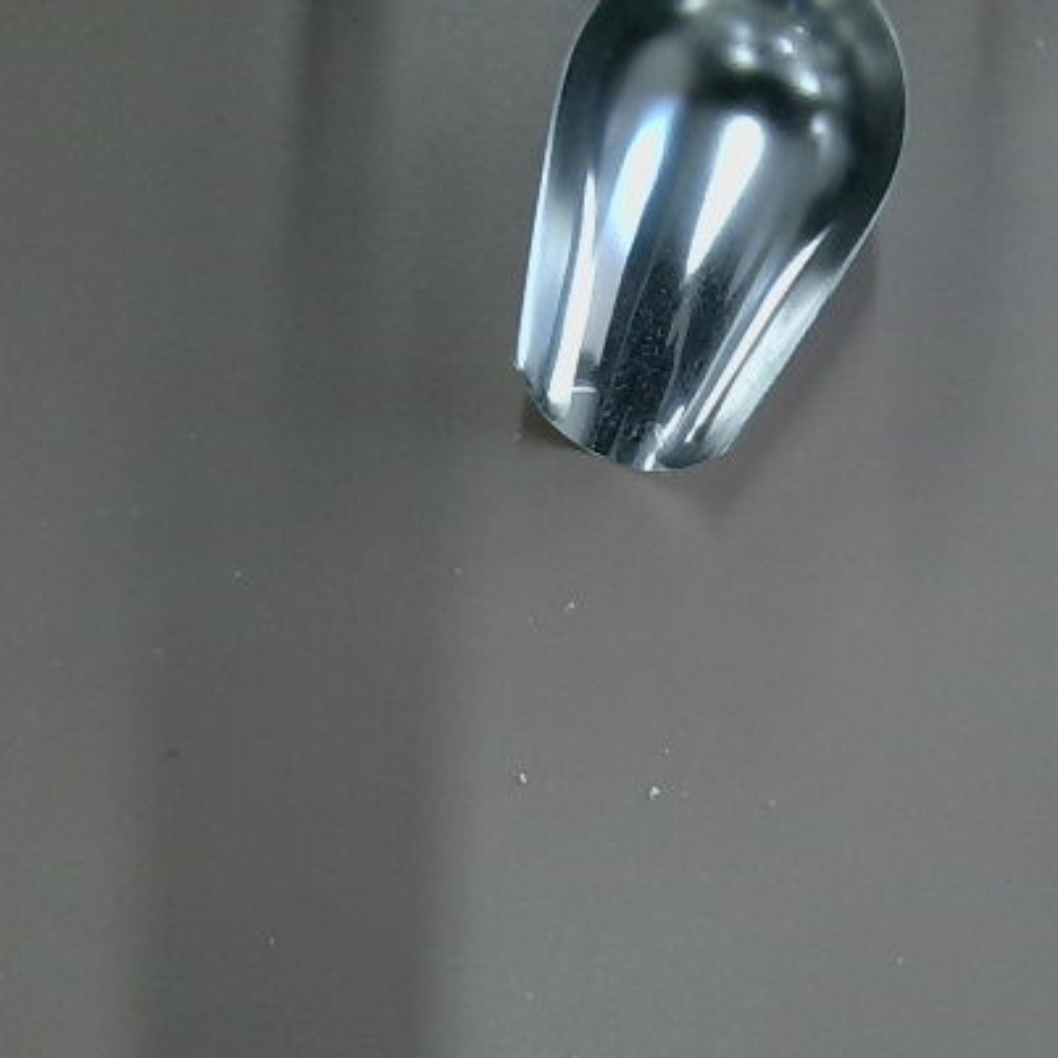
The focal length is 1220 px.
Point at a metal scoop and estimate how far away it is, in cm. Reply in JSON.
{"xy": [722, 146], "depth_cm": 34.9}
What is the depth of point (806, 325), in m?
0.348
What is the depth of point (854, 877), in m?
0.378
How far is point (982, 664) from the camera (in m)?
0.379
